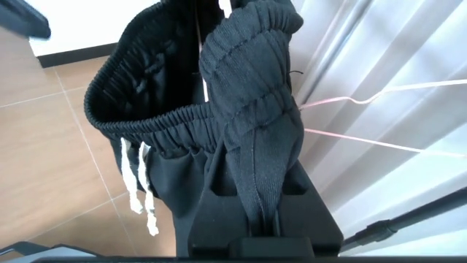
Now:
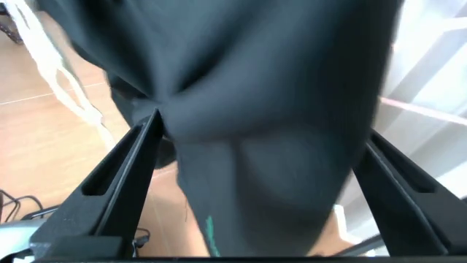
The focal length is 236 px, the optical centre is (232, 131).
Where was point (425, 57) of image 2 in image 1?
[370, 82]
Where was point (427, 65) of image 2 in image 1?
[371, 89]
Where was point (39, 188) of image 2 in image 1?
out of view
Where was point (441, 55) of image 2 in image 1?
[382, 82]
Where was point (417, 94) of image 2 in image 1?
[364, 113]
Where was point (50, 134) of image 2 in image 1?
out of view
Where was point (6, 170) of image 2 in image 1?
out of view
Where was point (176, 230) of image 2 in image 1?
[147, 251]
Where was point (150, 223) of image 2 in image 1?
[118, 248]
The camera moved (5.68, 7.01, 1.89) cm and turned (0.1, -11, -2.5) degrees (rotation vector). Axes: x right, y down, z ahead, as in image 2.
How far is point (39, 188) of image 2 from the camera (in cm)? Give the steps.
Same point in image 1: out of view, so can't triangulate
Depth: about 102.4 cm
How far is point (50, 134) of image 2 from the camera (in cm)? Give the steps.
Same point in image 1: out of view, so can't triangulate
Depth: about 118.9 cm
